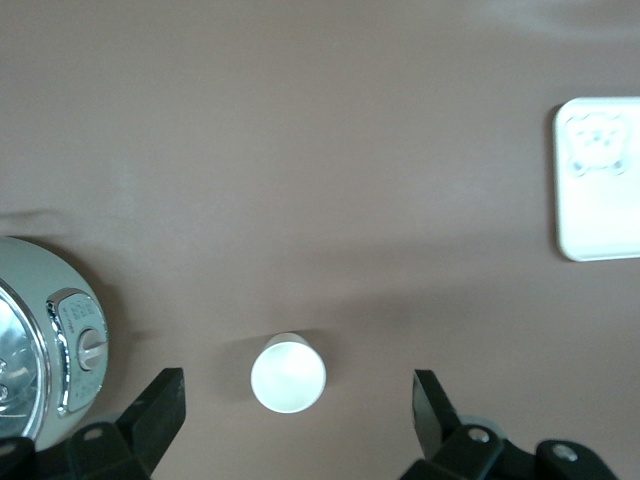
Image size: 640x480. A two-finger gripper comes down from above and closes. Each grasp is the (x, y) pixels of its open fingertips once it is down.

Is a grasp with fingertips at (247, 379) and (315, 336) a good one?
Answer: Yes

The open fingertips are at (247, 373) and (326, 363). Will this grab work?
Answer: Yes

